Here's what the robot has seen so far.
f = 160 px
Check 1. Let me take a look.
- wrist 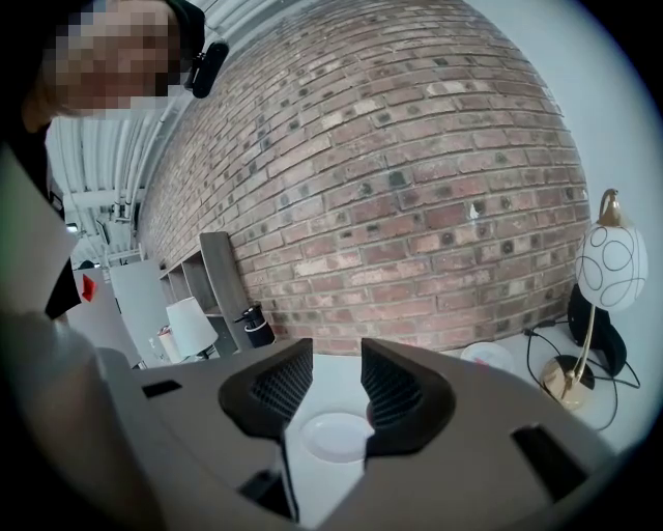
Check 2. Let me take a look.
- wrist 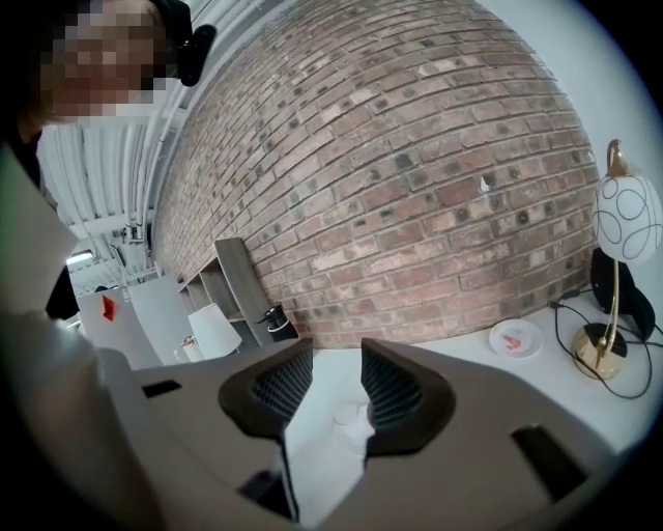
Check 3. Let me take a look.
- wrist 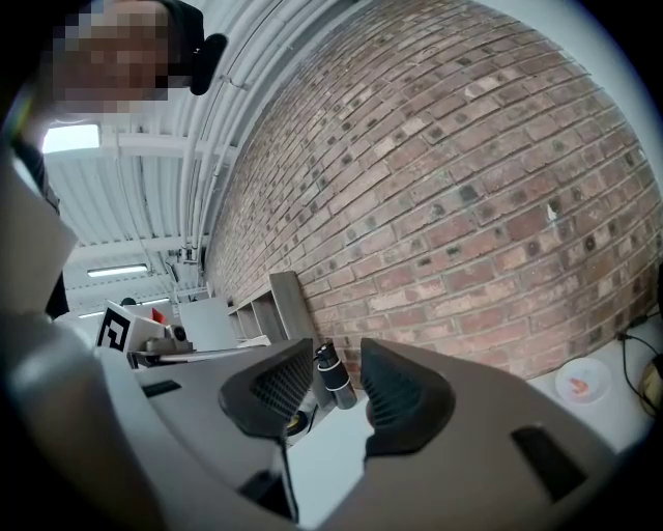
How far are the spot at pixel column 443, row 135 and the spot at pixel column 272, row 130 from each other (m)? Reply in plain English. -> 0.931 m or so.
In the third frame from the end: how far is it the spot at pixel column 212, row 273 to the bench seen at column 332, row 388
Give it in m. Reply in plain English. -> About 0.580 m, straight-line.
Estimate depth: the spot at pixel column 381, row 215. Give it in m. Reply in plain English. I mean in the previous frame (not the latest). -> Its depth is about 0.396 m.
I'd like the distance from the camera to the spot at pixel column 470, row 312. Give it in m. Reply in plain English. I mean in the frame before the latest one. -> 0.360 m from the camera.
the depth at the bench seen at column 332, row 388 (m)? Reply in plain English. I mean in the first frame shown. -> I'd estimate 0.404 m.
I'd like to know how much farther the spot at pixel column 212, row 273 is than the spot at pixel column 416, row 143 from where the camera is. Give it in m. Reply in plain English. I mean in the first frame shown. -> It's 0.196 m deeper.
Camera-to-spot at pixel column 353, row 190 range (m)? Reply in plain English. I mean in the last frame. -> Close to 0.469 m.
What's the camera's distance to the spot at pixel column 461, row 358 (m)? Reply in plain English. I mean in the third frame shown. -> 0.319 m.
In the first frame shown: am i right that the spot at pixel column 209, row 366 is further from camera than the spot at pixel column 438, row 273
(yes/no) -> no
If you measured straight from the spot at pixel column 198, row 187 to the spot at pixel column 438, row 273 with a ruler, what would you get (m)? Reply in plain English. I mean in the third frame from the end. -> Straight line: 1.137 m.
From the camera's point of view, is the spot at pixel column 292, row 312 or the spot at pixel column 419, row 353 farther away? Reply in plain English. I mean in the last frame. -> the spot at pixel column 292, row 312
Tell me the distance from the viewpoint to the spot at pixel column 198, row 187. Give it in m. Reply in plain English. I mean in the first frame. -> Around 0.635 m.
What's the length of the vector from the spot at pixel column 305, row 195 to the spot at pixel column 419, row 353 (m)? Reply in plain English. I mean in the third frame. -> Around 0.657 m.
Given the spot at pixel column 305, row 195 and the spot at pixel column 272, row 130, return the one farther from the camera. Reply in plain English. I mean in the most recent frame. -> Looks like the spot at pixel column 272, row 130.
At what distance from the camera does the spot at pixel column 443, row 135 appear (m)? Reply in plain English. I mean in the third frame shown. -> Close to 0.283 m.
